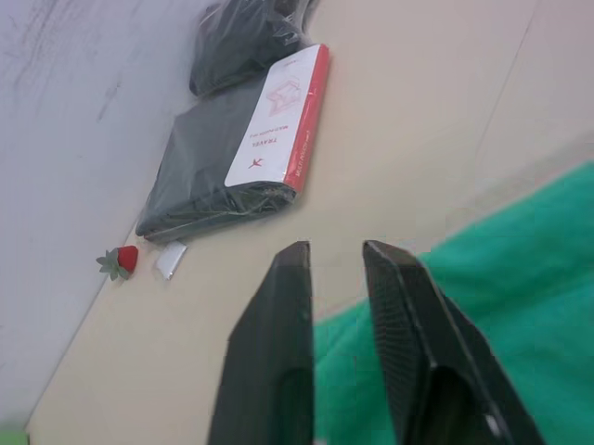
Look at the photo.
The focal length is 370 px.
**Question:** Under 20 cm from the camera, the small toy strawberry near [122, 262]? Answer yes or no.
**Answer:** No

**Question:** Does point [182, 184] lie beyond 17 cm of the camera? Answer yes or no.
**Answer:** Yes

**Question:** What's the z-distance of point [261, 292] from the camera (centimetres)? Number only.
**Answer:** 7.4

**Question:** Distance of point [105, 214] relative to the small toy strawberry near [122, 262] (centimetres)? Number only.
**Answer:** 7.3

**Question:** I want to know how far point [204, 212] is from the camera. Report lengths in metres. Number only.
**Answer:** 0.325

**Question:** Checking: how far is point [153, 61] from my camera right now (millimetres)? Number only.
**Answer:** 444

